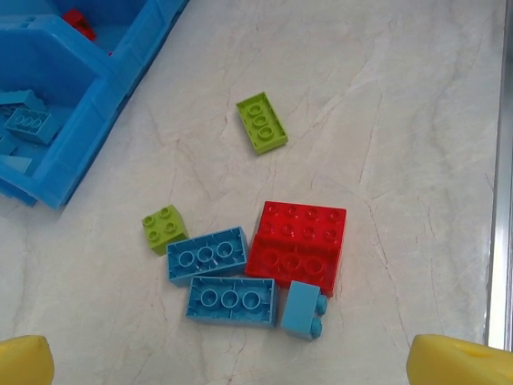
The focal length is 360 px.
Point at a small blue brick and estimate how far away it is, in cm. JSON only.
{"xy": [306, 307], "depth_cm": 23.1}
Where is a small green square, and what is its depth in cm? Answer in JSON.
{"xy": [164, 227], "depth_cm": 30.6}
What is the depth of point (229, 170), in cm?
33.7
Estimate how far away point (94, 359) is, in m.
0.290
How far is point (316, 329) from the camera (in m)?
0.230
